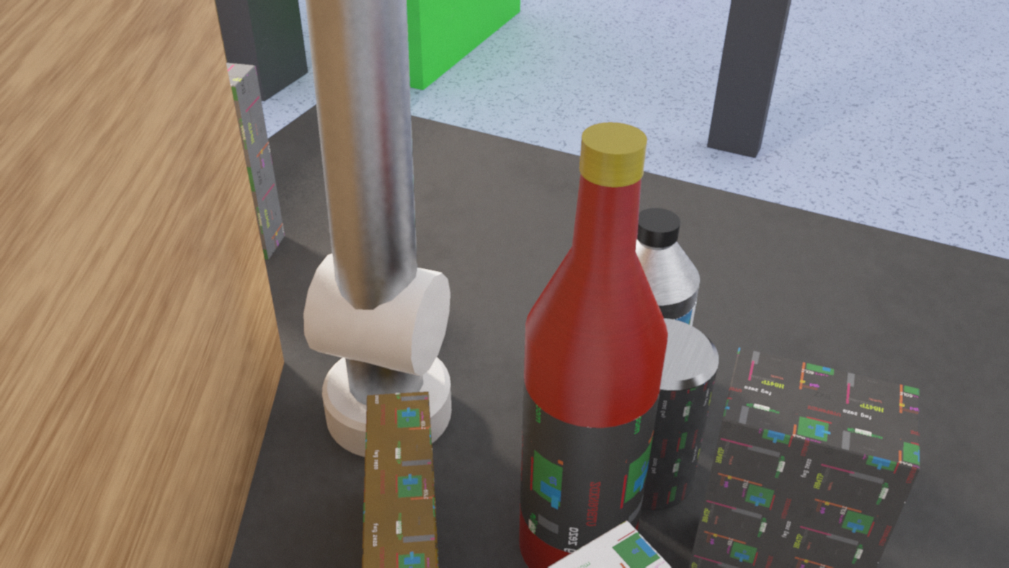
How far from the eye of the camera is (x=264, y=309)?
26.38 inches

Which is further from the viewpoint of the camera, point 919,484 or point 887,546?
point 919,484

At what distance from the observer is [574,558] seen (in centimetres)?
38.8

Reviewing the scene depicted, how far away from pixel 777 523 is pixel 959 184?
7.078 ft

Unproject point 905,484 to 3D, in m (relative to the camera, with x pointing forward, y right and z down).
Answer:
(0.455, 0.202, 0.101)

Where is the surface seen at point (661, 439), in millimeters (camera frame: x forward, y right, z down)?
(570, 99, 98)

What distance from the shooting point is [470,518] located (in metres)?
0.61

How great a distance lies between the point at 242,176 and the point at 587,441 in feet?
0.98

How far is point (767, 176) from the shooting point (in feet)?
7.80

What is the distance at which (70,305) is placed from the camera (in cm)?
36.4

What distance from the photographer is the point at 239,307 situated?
60.4 centimetres

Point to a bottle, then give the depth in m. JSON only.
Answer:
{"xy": [592, 364], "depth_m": 0.452}

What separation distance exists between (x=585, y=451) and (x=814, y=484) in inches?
4.76

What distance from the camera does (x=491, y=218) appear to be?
2.941 ft

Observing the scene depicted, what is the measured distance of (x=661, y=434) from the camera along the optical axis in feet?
1.86

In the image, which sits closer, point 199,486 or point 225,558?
point 199,486

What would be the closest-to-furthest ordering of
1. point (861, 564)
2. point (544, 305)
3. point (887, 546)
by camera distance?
1. point (544, 305)
2. point (861, 564)
3. point (887, 546)
